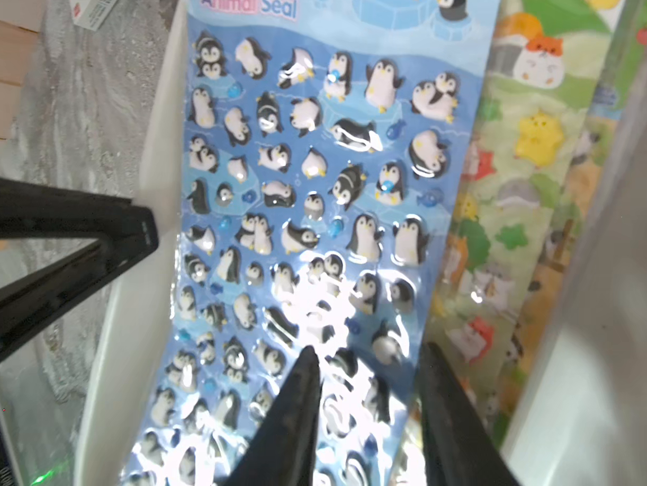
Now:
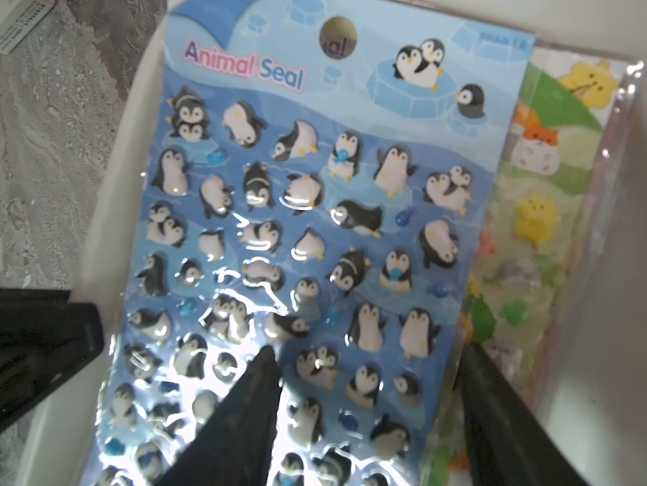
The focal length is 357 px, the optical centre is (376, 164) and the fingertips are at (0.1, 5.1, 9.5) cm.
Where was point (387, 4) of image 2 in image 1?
out of view
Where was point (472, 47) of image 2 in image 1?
out of view
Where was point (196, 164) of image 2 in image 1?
[219, 99]
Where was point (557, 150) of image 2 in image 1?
[561, 60]
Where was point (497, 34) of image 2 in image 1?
out of view
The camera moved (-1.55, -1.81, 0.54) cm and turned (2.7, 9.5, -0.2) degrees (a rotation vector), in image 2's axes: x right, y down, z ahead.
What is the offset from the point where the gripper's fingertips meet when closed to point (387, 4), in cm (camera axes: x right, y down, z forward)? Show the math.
In image 1: out of view, so can't triangulate
Depth ≈ 8.6 cm
Right of the camera ≈ 0.3 cm
Down from the camera ≈ -3.6 cm
From the fingertips = (right, down, depth) - fingertips = (0.3, -3.6, 8.6) - (0.1, 5.1, 9.5) = (0.2, -8.7, -0.9) cm
Between the fingers? no
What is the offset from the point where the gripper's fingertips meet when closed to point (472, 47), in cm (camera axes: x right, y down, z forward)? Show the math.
In image 1: out of view, so can't triangulate
Depth ≈ 8.3 cm
Right of the camera ≈ 2.2 cm
Down from the camera ≈ -2.5 cm
From the fingertips = (right, down, depth) - fingertips = (2.2, -2.5, 8.3) - (0.1, 5.1, 9.5) = (2.1, -7.6, -1.2) cm
Between the fingers? no
